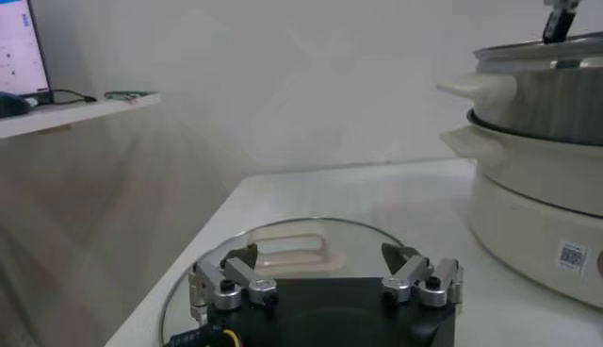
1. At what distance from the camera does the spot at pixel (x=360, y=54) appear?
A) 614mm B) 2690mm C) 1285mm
A
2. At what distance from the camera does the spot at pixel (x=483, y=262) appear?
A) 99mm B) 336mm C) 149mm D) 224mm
B
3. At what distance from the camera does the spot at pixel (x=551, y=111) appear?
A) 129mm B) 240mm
B
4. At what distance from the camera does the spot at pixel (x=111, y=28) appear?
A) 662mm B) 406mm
A
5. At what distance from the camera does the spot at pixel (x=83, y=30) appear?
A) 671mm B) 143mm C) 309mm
A
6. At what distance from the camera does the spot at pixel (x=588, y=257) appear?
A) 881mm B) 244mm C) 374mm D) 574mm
B
